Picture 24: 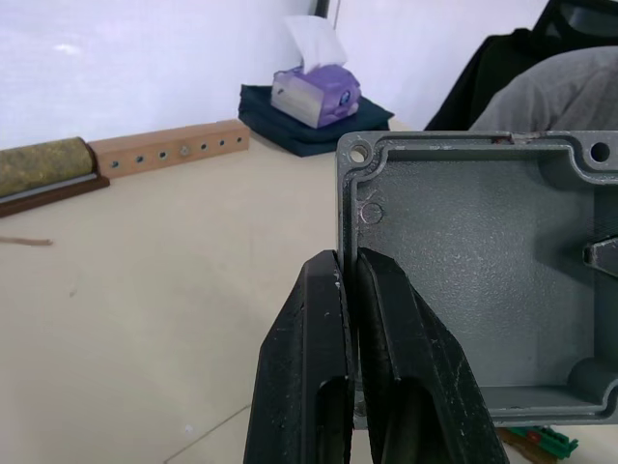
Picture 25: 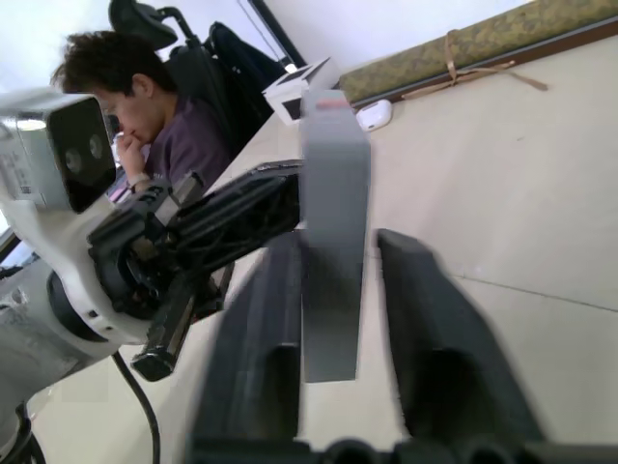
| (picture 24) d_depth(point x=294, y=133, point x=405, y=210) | 0.459 m |
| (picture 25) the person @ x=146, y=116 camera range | 0.898 m |
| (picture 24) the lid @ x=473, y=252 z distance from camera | 0.109 m |
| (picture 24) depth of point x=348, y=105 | 0.616 m |
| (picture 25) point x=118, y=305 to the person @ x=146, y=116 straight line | 0.869 m |
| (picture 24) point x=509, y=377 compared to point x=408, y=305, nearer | point x=408, y=305 |
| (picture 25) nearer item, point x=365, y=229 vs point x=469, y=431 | point x=469, y=431 |
